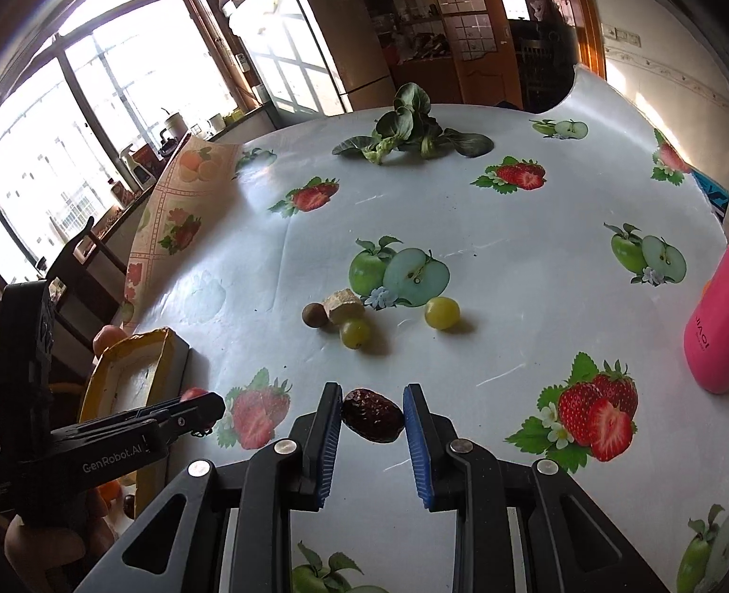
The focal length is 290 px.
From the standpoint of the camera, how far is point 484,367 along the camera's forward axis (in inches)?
7.15

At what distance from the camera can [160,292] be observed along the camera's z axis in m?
0.402

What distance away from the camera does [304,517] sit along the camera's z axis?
5.88 inches

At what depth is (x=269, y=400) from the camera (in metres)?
0.224

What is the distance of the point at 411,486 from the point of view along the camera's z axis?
0.145 metres

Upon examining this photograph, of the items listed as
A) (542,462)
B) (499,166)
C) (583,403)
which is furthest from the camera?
(499,166)

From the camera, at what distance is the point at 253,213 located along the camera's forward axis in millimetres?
383

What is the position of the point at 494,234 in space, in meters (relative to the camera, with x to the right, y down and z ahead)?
(0.122, -0.060, 0.250)

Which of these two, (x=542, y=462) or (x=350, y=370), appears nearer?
(x=542, y=462)

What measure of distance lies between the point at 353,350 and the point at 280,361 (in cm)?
7.0

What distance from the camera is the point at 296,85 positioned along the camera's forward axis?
1277 millimetres

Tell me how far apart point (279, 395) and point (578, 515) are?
22.3cm

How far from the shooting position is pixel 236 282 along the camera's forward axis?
13.03 inches

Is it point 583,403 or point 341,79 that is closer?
point 583,403

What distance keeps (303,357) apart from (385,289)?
9.2 centimetres

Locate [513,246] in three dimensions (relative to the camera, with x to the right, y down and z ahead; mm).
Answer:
(134, -47, 236)

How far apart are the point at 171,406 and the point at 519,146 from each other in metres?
0.461

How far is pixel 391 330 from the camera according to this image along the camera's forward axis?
231 mm

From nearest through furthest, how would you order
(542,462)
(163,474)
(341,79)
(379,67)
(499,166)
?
(542,462), (163,474), (499,166), (341,79), (379,67)

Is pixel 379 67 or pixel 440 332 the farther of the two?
pixel 379 67

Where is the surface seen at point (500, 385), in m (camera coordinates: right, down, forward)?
(0.089, 0.057, 0.168)

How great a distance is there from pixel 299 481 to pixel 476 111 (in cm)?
51.1

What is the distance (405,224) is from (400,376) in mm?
157
